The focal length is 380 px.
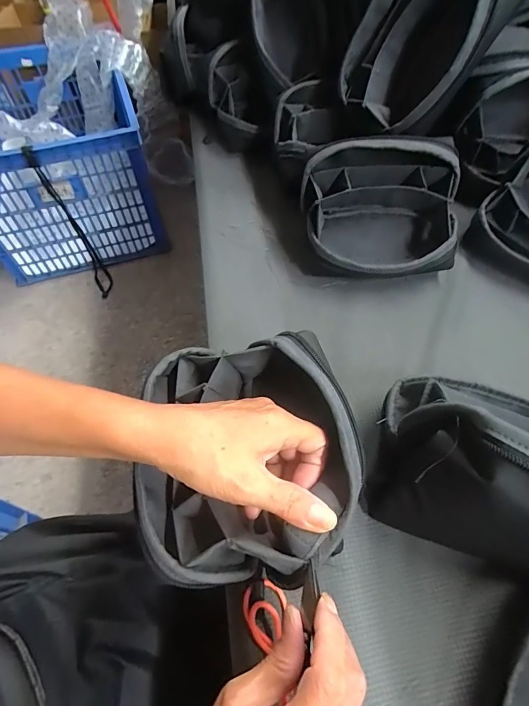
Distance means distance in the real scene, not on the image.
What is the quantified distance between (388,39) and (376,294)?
0.276 meters

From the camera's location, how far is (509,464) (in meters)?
0.198

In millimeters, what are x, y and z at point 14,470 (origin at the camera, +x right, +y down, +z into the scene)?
(-779, 365, 1190)

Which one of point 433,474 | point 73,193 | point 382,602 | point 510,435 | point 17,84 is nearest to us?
point 510,435

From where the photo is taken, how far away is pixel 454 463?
0.220 meters

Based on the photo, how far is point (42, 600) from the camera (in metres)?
0.359

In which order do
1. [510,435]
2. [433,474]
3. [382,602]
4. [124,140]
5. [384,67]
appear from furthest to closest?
[124,140], [384,67], [382,602], [433,474], [510,435]

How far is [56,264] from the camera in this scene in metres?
1.670

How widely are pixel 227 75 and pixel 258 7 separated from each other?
0.323ft

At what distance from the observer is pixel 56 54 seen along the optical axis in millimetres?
1849

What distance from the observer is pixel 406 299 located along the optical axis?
433 mm

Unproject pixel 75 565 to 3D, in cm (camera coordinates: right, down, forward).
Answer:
(-18.5, 20.7, 37.2)

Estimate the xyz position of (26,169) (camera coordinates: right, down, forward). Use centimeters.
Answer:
(-83.4, -64.3, 133.7)

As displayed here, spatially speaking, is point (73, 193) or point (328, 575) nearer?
point (328, 575)

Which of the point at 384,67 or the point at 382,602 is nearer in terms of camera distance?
the point at 382,602

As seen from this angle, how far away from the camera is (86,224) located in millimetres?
1556

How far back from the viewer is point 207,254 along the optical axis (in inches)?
18.73

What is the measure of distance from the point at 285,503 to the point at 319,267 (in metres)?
0.305

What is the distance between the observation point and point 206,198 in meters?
0.548

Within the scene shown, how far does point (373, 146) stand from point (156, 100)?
1.777 m

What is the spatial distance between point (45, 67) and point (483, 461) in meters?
2.681

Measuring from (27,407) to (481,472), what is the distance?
0.842 ft

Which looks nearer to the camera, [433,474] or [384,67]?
[433,474]
